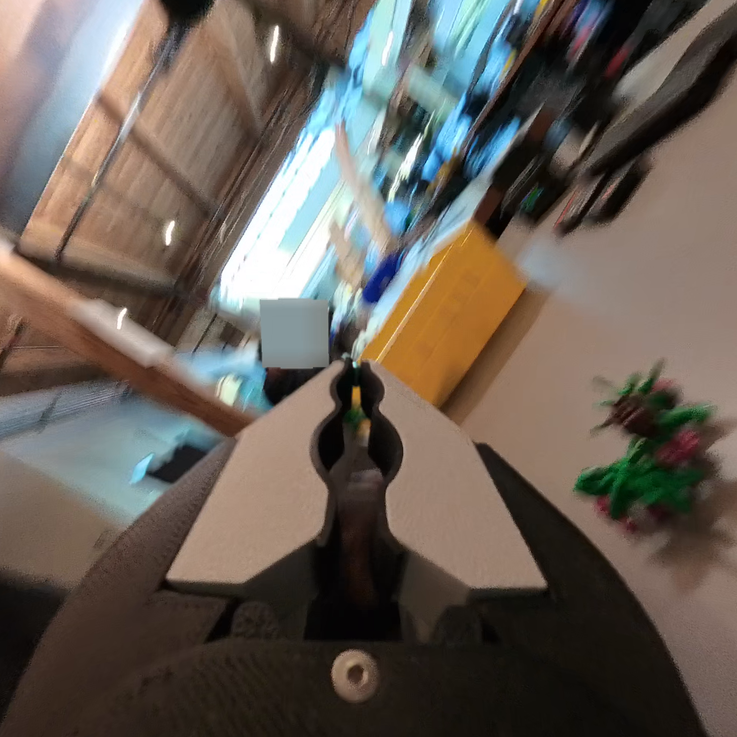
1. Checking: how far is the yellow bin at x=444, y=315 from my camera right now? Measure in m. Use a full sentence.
The distance from the camera to the yellow bin at x=444, y=315 is 0.48 m.
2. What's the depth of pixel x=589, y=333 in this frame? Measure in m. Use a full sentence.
The camera sees pixel x=589, y=333 at a depth of 0.32 m.
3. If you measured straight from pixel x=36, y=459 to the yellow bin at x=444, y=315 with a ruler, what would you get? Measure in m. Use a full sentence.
distance from pixel x=36, y=459 to the yellow bin at x=444, y=315 is roughly 4.87 m
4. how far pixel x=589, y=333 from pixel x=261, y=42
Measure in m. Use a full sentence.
Going straight from pixel x=589, y=333 to pixel x=261, y=42 covers 6.26 m.
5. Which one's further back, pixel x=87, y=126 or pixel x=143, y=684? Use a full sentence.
As for pixel x=87, y=126 and pixel x=143, y=684, the farther away is pixel x=87, y=126.
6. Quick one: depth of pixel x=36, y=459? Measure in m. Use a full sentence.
The distance between the camera and pixel x=36, y=459 comes out to 3.84 m.
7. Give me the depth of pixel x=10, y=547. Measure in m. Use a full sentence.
The estimated depth of pixel x=10, y=547 from the camera is 3.49 m.
